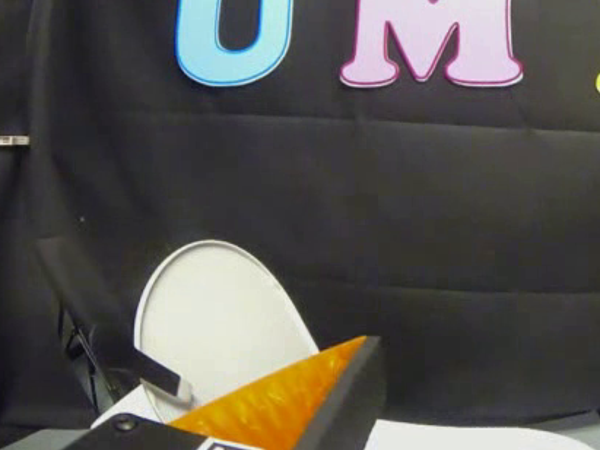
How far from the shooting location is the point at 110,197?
130.0cm

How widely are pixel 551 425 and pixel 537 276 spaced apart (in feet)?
1.82

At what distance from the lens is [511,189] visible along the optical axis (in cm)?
88.2

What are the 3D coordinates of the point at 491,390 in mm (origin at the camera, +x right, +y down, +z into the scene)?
(427, 496, 1054)

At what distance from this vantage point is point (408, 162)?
3.129 feet

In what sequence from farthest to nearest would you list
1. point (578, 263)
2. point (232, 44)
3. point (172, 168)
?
point (172, 168)
point (232, 44)
point (578, 263)

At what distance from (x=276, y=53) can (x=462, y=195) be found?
1.777ft

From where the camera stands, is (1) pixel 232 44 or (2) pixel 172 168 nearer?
(1) pixel 232 44

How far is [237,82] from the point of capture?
104.4 centimetres

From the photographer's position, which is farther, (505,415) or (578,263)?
(505,415)

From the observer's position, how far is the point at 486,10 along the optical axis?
0.78 m

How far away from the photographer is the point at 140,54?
112.6 centimetres

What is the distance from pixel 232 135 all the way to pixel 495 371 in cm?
88.8

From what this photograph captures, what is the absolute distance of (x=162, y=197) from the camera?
4.003 feet

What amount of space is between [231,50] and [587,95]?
802 mm

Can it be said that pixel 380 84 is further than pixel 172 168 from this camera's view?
No

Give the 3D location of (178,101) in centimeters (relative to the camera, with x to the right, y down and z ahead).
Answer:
(-32.4, -32.0, 111.6)

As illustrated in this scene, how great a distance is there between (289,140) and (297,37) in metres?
0.26

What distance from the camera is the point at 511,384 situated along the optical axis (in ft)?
3.38

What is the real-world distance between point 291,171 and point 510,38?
57.5 centimetres

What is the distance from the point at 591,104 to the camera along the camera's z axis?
757 millimetres

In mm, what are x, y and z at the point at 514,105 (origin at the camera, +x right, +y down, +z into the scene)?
(416, -269, 826)

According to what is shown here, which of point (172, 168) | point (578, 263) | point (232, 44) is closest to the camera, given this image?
point (578, 263)
